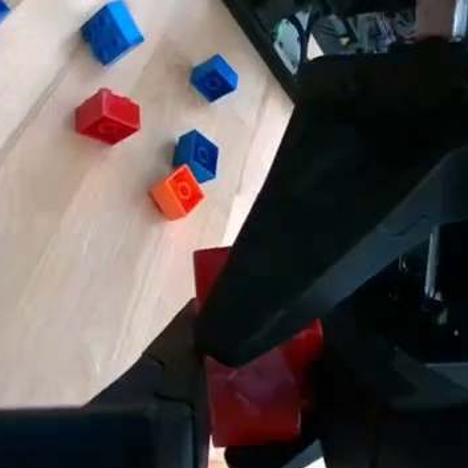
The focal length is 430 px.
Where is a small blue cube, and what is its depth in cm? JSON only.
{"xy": [196, 151], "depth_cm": 35.5}
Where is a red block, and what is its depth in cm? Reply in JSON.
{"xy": [108, 114], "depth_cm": 27.7}
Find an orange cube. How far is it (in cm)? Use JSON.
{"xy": [175, 192], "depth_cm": 32.9}
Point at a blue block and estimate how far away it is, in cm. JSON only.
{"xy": [110, 32], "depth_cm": 30.1}
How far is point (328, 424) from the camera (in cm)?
7.8
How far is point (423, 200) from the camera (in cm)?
8.2
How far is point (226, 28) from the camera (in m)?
0.47
